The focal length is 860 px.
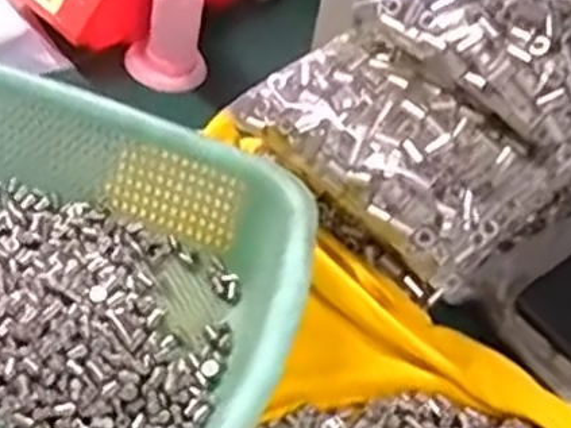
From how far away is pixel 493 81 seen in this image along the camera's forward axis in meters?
0.47

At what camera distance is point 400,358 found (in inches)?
18.95

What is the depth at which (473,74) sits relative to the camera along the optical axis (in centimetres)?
48.2

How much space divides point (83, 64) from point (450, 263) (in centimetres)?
34.9

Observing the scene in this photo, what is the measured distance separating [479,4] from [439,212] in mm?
120

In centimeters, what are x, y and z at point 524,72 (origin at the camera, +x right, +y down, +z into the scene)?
(12.2, -7.3, 46.5)

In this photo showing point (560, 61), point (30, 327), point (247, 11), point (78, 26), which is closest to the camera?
point (30, 327)

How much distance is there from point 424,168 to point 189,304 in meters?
0.15

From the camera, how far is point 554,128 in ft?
1.50

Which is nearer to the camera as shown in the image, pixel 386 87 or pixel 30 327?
pixel 30 327

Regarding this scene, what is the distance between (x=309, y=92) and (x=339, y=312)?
0.12 m

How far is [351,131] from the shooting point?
1.547ft

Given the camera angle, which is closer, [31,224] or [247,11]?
[31,224]

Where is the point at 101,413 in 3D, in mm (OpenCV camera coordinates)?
(-88, 96, 410)

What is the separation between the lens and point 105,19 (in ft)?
2.04

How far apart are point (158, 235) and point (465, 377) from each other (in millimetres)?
189

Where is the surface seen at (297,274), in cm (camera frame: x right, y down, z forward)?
(0.5, 3.0, 42.8)

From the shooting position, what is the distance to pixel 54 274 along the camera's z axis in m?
0.45

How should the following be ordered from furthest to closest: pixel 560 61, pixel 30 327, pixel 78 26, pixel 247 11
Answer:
1. pixel 247 11
2. pixel 78 26
3. pixel 560 61
4. pixel 30 327

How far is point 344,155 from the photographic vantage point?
0.47 metres

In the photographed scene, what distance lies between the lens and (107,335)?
0.43m

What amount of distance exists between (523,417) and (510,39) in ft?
0.65

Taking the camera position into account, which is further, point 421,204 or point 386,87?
point 386,87
